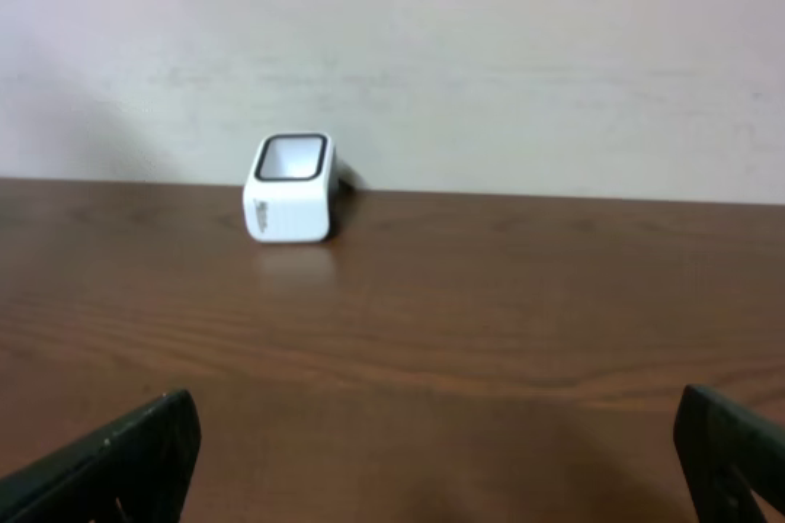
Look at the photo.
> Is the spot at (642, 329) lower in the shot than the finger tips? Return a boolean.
false
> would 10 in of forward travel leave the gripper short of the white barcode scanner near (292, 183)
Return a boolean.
true
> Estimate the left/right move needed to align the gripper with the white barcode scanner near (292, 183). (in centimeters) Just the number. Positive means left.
14.4
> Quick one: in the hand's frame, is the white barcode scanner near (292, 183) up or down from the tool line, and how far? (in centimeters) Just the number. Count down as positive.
5.8
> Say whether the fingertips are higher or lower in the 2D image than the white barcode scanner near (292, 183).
lower
